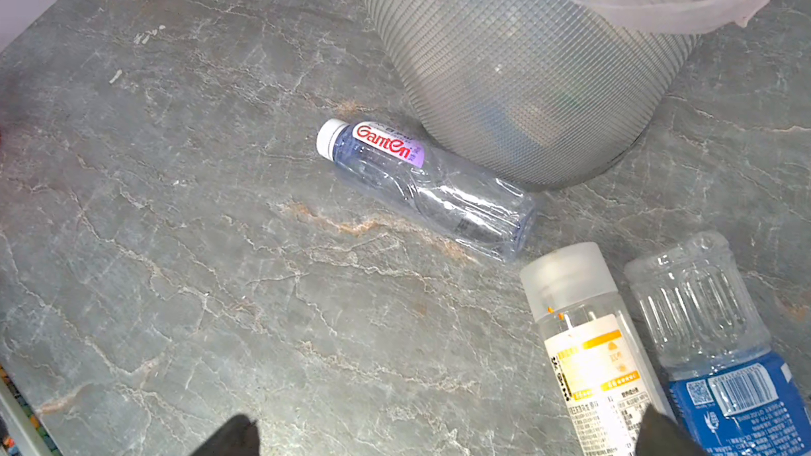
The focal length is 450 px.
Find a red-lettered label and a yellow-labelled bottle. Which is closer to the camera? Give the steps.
Red-lettered label: pixel (389, 145), depth ~ 33.6 cm
Yellow-labelled bottle: pixel (587, 367), depth ~ 26.1 cm
Depths: 26.1 < 33.6
Answer: yellow-labelled bottle
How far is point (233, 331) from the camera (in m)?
0.358
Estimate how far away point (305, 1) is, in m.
0.480
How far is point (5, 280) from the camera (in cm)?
40.8
